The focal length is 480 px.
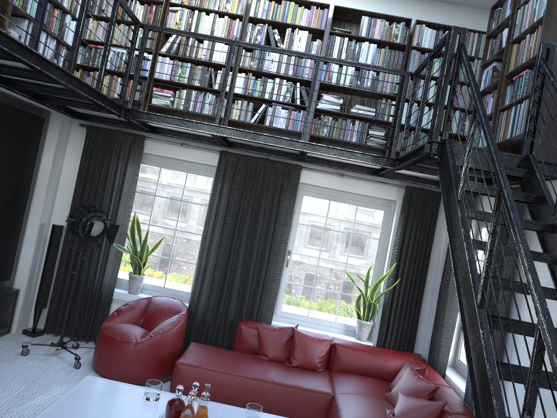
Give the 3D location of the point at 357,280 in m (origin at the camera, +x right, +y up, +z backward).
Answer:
(0.90, -1.03, -5.51)

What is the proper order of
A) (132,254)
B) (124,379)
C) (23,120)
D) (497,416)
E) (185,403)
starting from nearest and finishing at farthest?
(497,416)
(185,403)
(124,379)
(23,120)
(132,254)

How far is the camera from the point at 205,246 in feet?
17.6

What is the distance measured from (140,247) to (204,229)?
2.38ft

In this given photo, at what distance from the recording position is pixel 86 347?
517 cm

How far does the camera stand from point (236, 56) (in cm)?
530

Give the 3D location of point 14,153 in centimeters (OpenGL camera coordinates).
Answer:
(-261, 35, -477)

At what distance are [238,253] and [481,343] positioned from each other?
342cm

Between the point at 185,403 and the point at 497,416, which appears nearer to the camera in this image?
the point at 497,416

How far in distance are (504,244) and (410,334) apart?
1891 mm

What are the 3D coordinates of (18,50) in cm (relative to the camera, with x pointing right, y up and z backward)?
(-155, 83, -287)

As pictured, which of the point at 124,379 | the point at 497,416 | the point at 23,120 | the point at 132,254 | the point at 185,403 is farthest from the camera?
the point at 132,254

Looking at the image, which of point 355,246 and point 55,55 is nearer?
point 55,55

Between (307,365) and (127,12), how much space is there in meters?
3.69

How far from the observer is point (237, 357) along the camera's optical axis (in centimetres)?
463

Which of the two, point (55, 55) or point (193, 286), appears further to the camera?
point (193, 286)

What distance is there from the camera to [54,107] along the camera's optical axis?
4956 mm

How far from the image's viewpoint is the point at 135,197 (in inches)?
222

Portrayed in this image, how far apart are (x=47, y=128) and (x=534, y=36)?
4.77 m

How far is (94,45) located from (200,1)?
4.13ft

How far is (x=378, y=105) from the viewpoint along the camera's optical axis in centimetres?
520

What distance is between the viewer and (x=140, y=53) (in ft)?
15.2

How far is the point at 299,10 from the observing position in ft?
17.3
